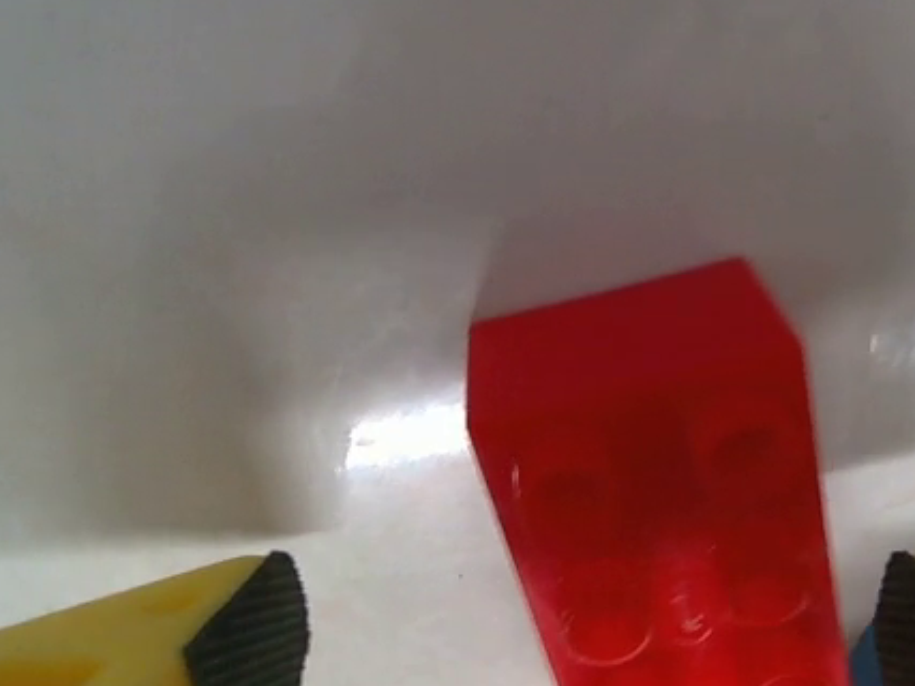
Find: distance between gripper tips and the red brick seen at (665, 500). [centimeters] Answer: about 2.0 centimeters
